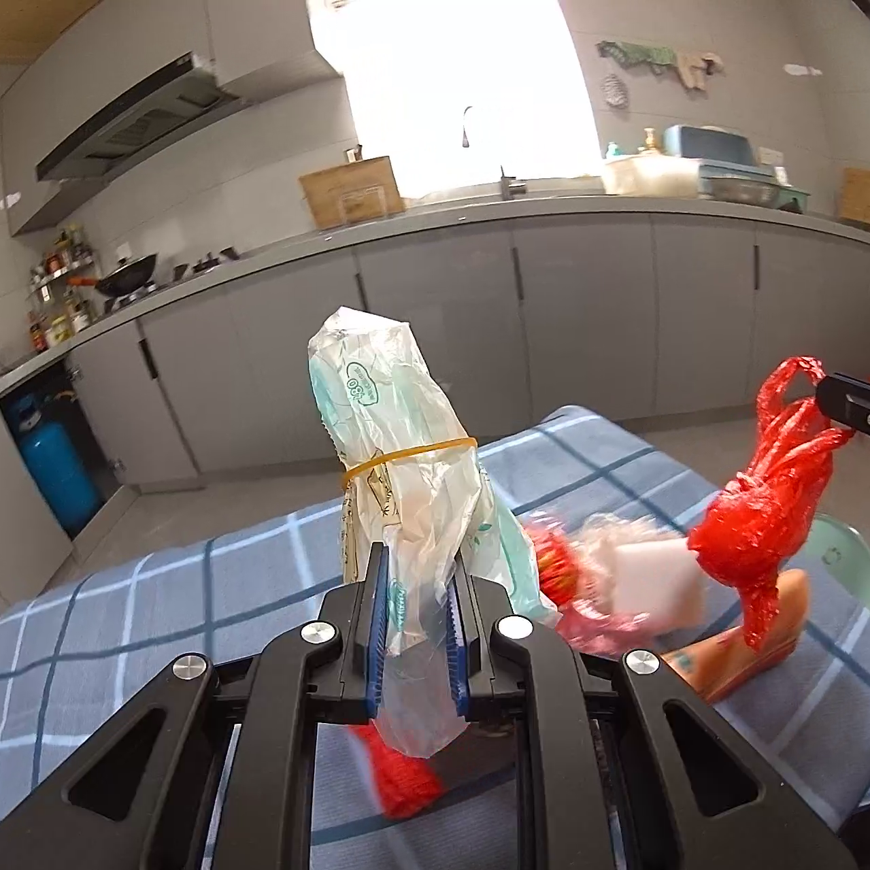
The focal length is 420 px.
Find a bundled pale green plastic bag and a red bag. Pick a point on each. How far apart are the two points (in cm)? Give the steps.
Bundled pale green plastic bag: pixel (430, 505), depth ~ 12.7 cm
Red bag: pixel (755, 523), depth ~ 12.1 cm
Difference in the image plane ~ 12.9 cm
Depth difference = 12.7 - 12.1 = 0.6 cm
Distance = sqrt(difference in the image plane**2 + depth difference**2) = sqrt(12.9**2 + 0.6**2) = 12.9 cm
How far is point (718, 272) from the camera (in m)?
0.95
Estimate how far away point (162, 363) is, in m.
1.29
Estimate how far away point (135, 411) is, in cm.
139.7
